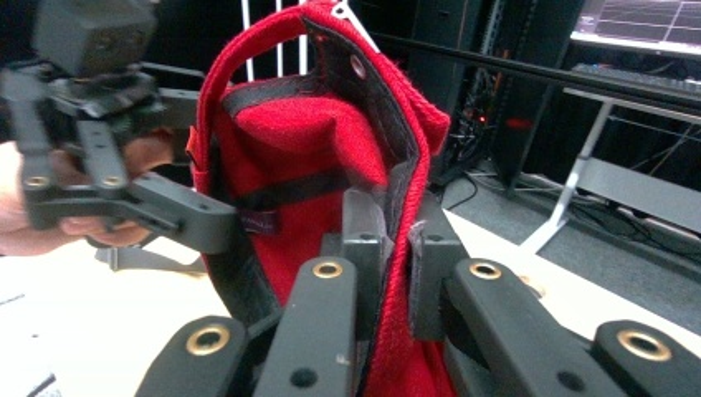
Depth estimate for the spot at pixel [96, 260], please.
Maybe 19.8 inches.
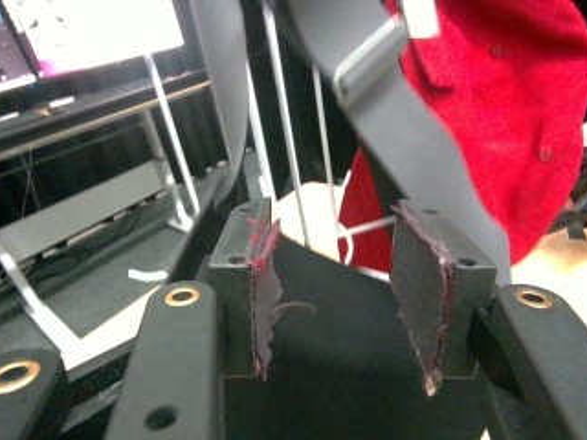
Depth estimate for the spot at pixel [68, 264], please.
Maybe 78.3 inches.
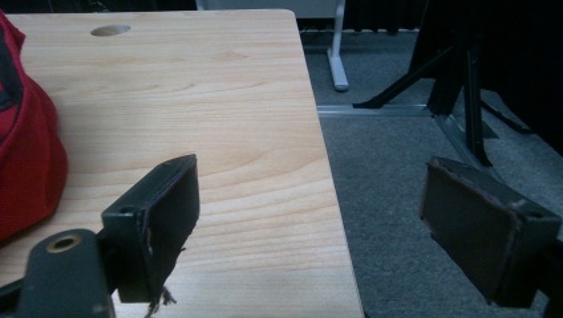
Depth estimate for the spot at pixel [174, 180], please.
Maybe 3.1 inches.
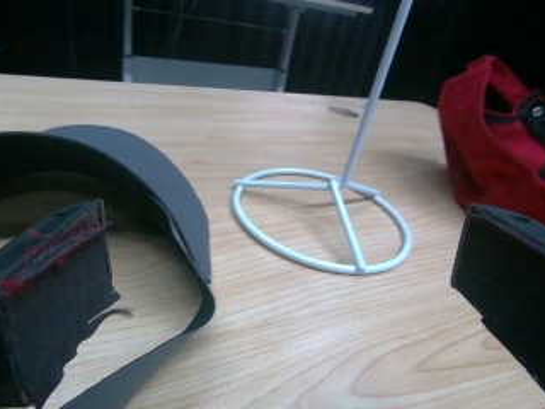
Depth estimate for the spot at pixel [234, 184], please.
Maybe 11.9 inches.
